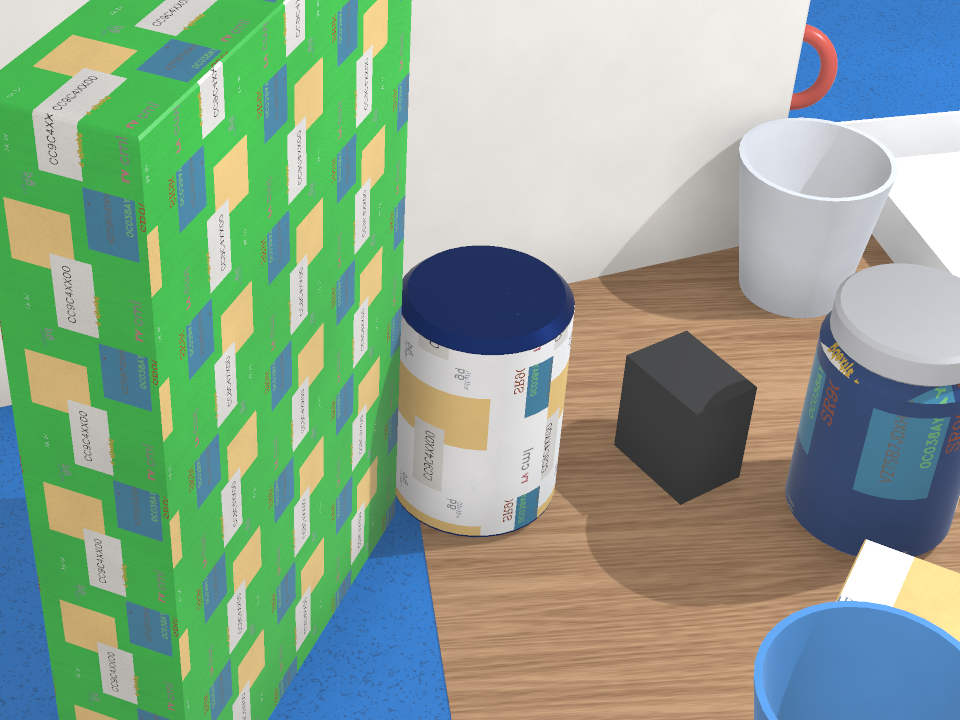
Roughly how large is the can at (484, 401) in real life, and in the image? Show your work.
Real size ≈ 12.6 cm
Edge pixels: (480, 536), (490, 246)
Size in pixels = √((490 − 480)² + (536 − 246)²) = 290 px
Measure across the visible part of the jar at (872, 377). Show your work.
Real size ≈ 11.8 cm
Edge pixels: (872, 267), (872, 541)
Size in pixels = 541 − 267 = 274 px
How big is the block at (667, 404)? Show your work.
Real size ≈ 7.0 cm
Edge pixels: (624, 369), (741, 464)
Size in pixels = √((741 − 624)² + (464 − 369)²) = 151 px
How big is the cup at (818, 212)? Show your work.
Real size ≈ 10.3 cm
Edge pixels: (818, 119), (818, 316)
Size in pixels = 316 − 119 = 197 px
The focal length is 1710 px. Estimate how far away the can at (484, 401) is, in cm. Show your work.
Depth = focal length × real size / size in pixels = 1710 × 12.6 / 290 = 74.3 cm
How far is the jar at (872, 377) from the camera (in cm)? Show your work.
Depth = focal length × real size / size in pixels = 1710 × 11.8 / 274 = 73.6 cm
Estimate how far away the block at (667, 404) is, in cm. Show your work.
Depth = focal length × real size / size in pixels = 1710 × 7.0 / 151 = 79.3 cm
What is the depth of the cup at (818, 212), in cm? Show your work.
Depth = focal length × real size / size in pixels = 1710 × 10.3 / 197 = 89.4 cm
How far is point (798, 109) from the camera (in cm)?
103.1
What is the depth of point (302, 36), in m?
0.521
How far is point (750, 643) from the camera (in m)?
0.711
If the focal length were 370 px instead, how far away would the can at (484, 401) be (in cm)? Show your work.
Depth = focal length × real size / size in pixels = 370 × 12.6 / 290 = 16.1 cm
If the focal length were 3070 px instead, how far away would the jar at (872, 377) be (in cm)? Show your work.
Depth = focal length × real size / size in pixels = 3070 × 11.8 / 274 = 132.2 cm
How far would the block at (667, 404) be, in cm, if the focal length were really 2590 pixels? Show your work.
Depth = focal length × real size / size in pixels = 2590 × 7.0 / 151 = 120.1 cm
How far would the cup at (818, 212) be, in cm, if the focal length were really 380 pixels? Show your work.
Depth = focal length × real size / size in pixels = 380 × 10.3 / 197 = 19.9 cm
